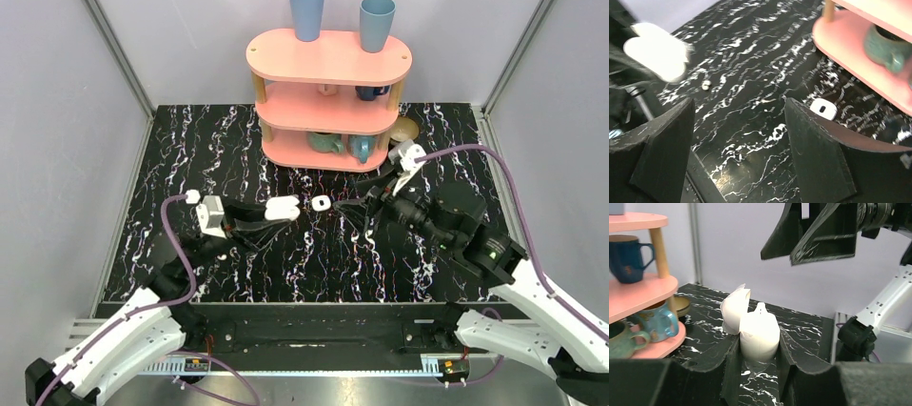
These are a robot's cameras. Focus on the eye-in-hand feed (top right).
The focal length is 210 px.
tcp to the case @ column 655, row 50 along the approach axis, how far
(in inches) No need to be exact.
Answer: 3in
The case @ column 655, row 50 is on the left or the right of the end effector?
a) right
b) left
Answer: b
